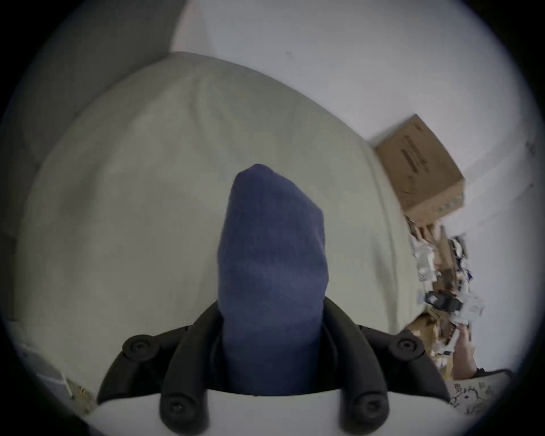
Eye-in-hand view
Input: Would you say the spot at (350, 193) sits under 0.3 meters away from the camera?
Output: No
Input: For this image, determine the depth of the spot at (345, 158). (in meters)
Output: 0.579 meters.
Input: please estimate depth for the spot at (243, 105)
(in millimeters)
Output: It's roughly 389 millimeters from the lens.
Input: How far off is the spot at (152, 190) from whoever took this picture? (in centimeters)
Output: That's 19.1 centimeters.
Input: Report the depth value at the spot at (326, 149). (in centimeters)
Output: About 51.4 centimeters from the camera.
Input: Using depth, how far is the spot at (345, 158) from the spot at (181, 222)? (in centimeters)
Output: I get 61.8 centimeters.
